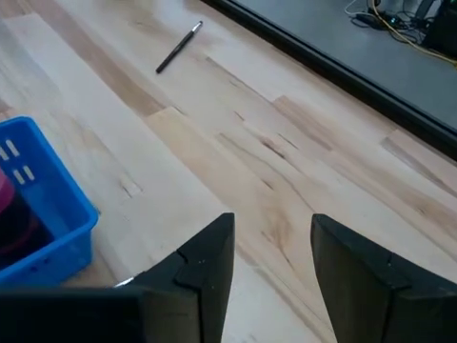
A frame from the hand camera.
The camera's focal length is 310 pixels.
(1) Along the approach direction, how far must the gripper still advance to reach the blue rack at (x=45, y=206)?
(A) 218 millimetres
(B) 34 millimetres
(C) 63 millimetres
(D) 117 millimetres
Solution: D
(2) What lateral offset do the fingertips have to make up to be aligned with the blue rack at (x=45, y=206)?
(A) 165 millimetres to the right
(B) 165 millimetres to the left
Solution: B
